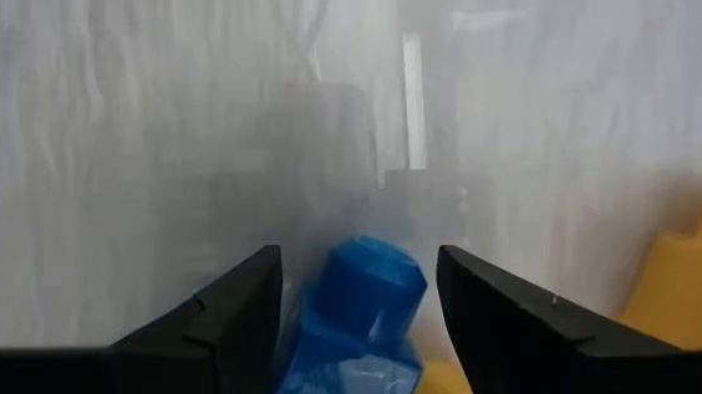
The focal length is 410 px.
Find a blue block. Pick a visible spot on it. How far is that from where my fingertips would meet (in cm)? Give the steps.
Where the fingertips would meet: pixel (359, 267), depth ≈ 10.9 cm
Blue block: pixel (361, 307), depth ≈ 10.0 cm
Forward = object depth − fingertip depth = 10.0 − 10.9 = -0.9 cm
Right of the fingertips ≈ 0.0 cm
Down from the fingertips ≈ 0.9 cm
Straight-line distance = √(forward² + right² + down²) = √((-0.9)² + 0.0² + 0.9²) = 1.3 cm
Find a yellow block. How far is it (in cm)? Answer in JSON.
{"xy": [683, 276], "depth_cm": 11.1}
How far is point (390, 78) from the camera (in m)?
0.12
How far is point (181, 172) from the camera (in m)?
0.12
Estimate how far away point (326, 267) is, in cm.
11.4
